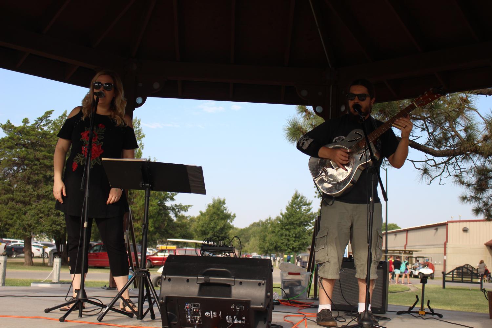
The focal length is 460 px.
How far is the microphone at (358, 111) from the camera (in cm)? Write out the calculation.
Opposite edges: (354, 104), (364, 119)
Actual size parallel to the image plane ~ 14.0 cm
Size in the image = sqrt((364 - 354)**2 + (119 - 104)**2) = 18 px
Depth = focal length * actual size / size in the image = 460 * 14.0 / 18 = 357.8 cm
